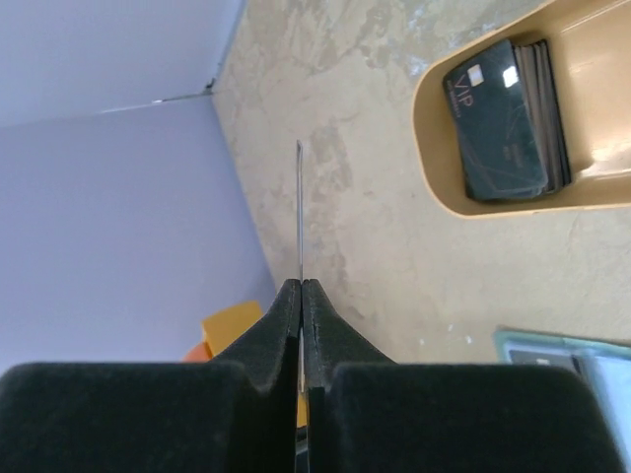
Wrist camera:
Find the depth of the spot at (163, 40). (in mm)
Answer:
I'd estimate 658 mm.
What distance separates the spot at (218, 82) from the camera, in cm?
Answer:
Looks like 76.9 cm.
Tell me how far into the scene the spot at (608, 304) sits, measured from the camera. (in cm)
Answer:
I'd say 25.9 cm.
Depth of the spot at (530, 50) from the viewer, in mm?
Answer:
Approximately 236 mm.
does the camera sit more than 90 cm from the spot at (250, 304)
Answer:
No.
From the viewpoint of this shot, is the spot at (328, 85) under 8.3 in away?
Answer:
No.
